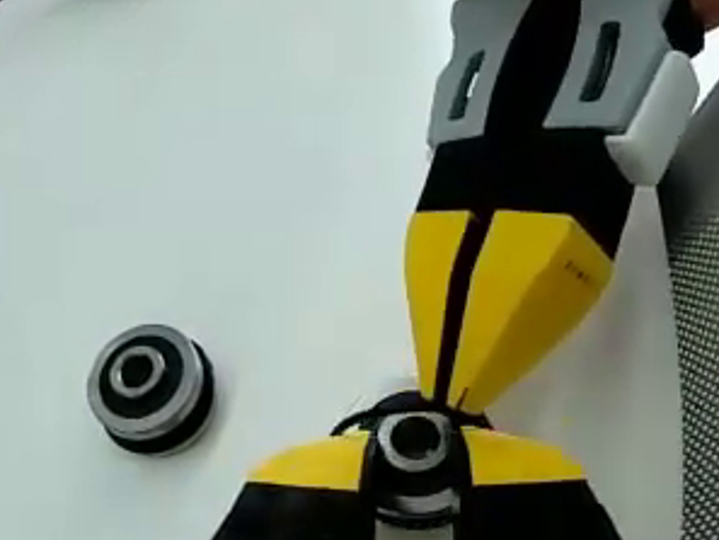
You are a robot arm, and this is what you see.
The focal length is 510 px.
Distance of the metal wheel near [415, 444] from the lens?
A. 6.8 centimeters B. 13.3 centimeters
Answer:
B. 13.3 centimeters
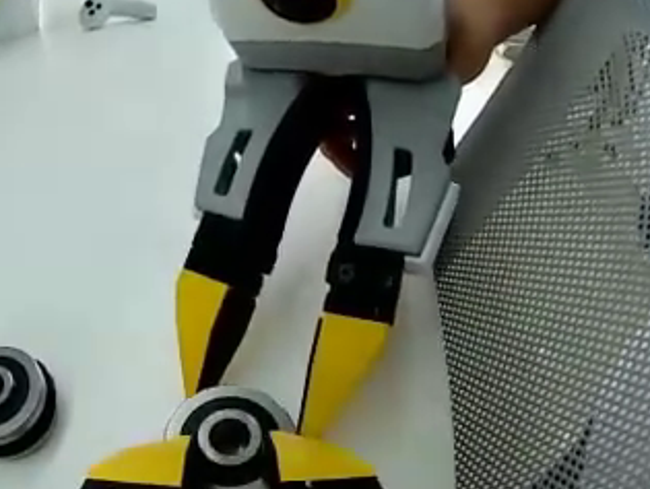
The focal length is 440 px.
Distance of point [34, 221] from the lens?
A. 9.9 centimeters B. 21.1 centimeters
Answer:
B. 21.1 centimeters
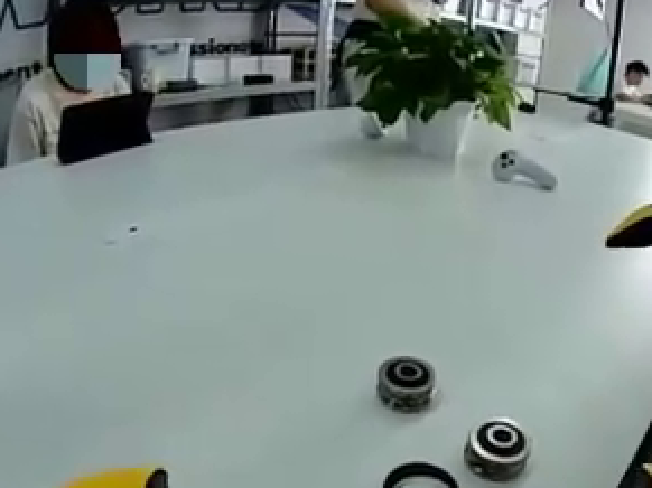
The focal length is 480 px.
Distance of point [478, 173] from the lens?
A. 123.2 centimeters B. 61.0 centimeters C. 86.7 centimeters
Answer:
C. 86.7 centimeters
